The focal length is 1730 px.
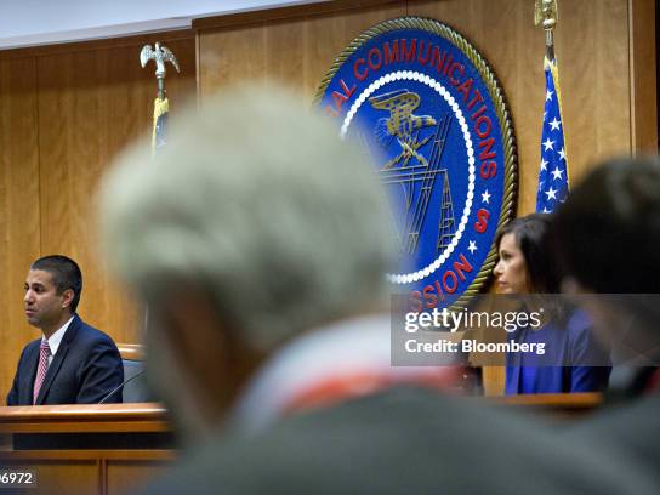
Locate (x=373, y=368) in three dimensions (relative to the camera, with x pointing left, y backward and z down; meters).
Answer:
(-0.03, -1.33, 0.09)

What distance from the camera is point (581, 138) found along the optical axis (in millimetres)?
9812

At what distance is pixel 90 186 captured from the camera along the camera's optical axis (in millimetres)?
13667

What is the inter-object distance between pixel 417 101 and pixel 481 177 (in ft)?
2.51

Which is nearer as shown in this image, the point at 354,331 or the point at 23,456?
the point at 354,331

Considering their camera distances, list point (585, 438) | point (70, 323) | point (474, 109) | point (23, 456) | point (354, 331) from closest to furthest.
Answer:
point (354, 331) → point (585, 438) → point (23, 456) → point (70, 323) → point (474, 109)

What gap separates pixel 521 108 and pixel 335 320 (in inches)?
353

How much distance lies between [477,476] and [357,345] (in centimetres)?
16

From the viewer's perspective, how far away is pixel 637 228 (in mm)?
2541

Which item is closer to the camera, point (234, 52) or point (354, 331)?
point (354, 331)

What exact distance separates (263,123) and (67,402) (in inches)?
233

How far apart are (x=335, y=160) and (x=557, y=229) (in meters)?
1.35

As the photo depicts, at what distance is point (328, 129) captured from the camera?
1.47 meters

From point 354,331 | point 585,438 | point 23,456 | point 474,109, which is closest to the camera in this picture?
point 354,331

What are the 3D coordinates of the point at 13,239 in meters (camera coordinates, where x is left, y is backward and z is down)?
(2.57, -14.03, -0.06)

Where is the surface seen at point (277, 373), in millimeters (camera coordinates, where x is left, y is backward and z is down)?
(41, -1348, 98)

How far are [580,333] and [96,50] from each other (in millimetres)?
8804

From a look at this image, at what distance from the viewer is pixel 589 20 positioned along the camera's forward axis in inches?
385

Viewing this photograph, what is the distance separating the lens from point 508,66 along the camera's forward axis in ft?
33.8

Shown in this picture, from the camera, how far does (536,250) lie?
5612 mm

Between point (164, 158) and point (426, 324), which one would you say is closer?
point (164, 158)

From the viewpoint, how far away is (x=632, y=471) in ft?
4.69

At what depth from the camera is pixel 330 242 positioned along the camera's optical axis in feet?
4.59
